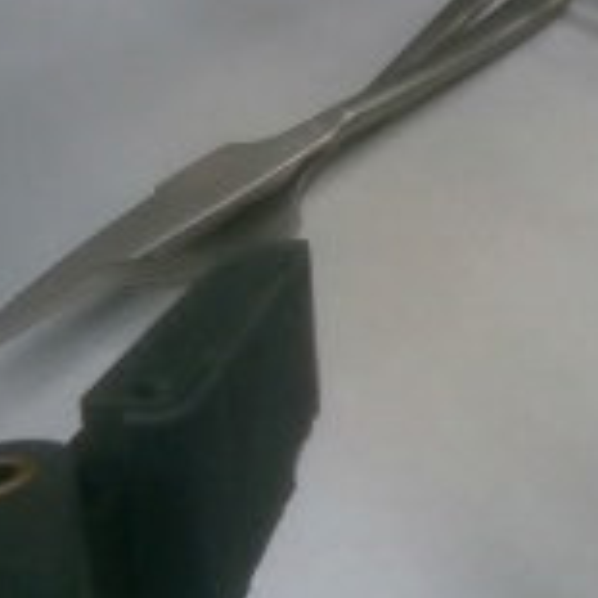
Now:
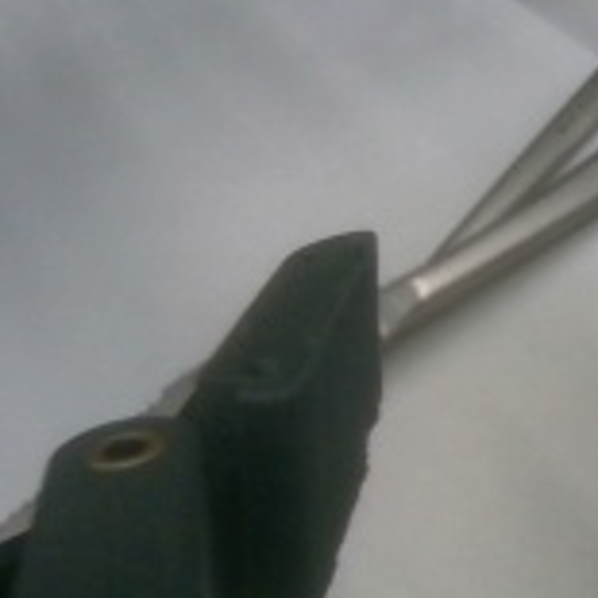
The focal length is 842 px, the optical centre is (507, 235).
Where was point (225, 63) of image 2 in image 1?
[167, 1]
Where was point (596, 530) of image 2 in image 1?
[486, 248]
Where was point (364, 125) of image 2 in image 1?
[290, 32]
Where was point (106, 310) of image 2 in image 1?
[91, 167]
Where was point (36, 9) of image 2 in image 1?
out of view
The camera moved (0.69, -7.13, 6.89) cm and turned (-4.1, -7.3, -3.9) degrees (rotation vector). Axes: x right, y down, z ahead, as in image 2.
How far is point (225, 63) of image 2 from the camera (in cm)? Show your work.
Same point in image 1: (167, 1)
Lens distortion: small
Corrected for the turn = (167, 1) rotated by (4.1, 7.3, 3.9) degrees = (298, -73)
Disparity in y = -73 − 63 = -136 px
Pixels from centre = -73 − 235 = -308 px
Depth = (focal length × move down − pixels from centre × move ahead) / disparity = (842 × (-7.13) − (-308) × 6.89) / (-136) = (-6003.46 − (-2122.12)) / (-136) = -3881.34 / (-136) = 28.5 cm
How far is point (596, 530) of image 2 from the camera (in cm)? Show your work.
Same point in image 1: (486, 248)
Lens distortion: small
Corrected for the turn = (486, 248) rotated by (4.1, 7.3, 3.9) degrees = (595, 190)
Disparity in y = 190 − 530 = -340 px
Pixels from centre = 190 − 235 = -45 px
Depth = (focal length × move down − pixels from centre × move ahead) / disparity = (842 × (-7.13) − (-45) × 6.89) / (-340) = (-6003.46 − (-310.05)) / (-340) = -5693.41 / (-340) = 16.7 cm
